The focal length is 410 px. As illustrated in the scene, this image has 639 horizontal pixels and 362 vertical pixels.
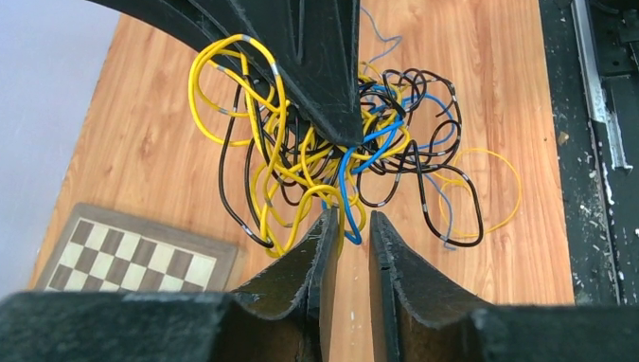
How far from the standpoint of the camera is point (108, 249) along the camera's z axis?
553 mm

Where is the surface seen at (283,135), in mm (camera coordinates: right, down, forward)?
(-13, -17, 153)

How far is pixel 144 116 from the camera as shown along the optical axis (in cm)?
65.7

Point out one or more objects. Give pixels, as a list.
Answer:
- cables [402, 144]

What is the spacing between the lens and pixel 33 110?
63.8 centimetres

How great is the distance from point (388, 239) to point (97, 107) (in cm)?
72.4

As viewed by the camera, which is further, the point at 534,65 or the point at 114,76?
the point at 114,76

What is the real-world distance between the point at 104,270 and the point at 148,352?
580mm

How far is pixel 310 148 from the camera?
0.16 meters

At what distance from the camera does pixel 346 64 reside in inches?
6.18

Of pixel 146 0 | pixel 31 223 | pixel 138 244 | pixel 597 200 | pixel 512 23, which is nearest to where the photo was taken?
pixel 146 0

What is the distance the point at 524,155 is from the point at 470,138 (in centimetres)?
6.0

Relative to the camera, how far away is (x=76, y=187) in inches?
25.90

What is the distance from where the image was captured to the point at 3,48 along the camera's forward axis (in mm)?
605

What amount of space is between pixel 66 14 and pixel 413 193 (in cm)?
63.4

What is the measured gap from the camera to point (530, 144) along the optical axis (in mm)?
414

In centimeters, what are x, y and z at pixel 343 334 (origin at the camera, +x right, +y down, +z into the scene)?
(2.5, 15.7, 42.4)

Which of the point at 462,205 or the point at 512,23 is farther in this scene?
the point at 512,23
